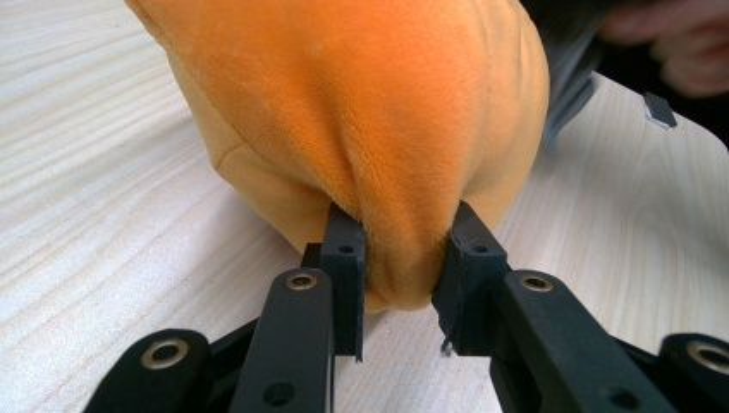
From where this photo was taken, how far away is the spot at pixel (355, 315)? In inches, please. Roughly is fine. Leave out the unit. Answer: 3
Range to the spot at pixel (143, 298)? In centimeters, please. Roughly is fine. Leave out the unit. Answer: 13
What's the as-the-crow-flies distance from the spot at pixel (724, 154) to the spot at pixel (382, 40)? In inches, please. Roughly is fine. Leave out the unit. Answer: 15
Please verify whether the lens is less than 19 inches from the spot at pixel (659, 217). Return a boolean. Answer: True
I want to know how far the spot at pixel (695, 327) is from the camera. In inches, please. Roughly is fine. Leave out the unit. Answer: 7
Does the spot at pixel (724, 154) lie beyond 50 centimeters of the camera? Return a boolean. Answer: False
